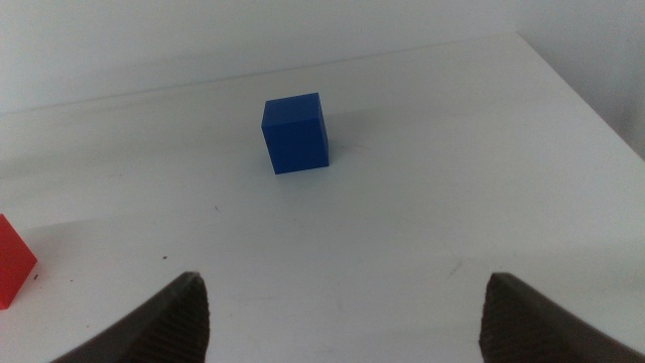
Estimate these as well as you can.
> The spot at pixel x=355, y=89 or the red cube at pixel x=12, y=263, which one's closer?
The red cube at pixel x=12, y=263.
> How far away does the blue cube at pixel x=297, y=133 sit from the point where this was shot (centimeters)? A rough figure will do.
40 cm.
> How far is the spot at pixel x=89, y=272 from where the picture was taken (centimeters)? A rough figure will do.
36 cm.
